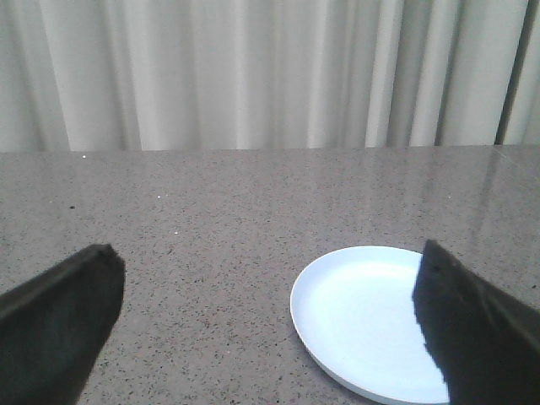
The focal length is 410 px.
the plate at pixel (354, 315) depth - 15.2 inches
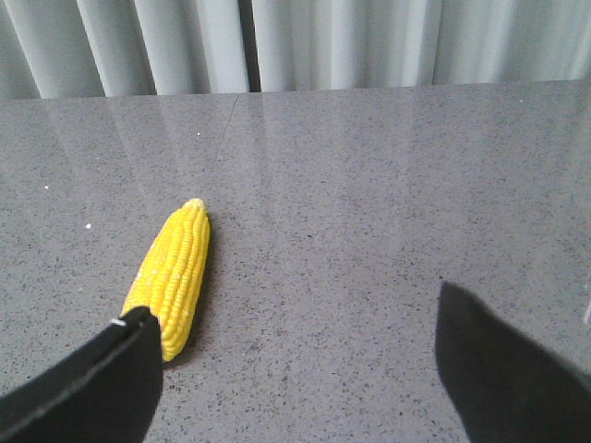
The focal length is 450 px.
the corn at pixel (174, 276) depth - 13.6 inches
